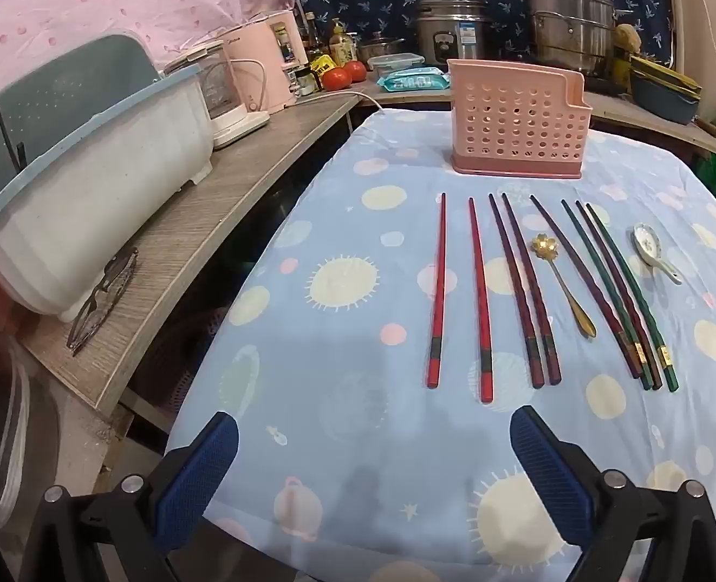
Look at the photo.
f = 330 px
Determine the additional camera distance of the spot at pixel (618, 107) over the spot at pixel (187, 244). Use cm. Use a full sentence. From the viewpoint, the spot at pixel (618, 107) is farther than the spot at pixel (187, 244) by approximately 23.2 centimeters.
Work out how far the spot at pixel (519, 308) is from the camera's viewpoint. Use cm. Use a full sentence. The z-distance from the camera to the spot at pixel (519, 308) is 24.6 centimeters.
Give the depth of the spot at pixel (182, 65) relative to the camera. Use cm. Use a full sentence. Seen from the camera, the spot at pixel (182, 65) lies at a depth of 47.0 centimeters.
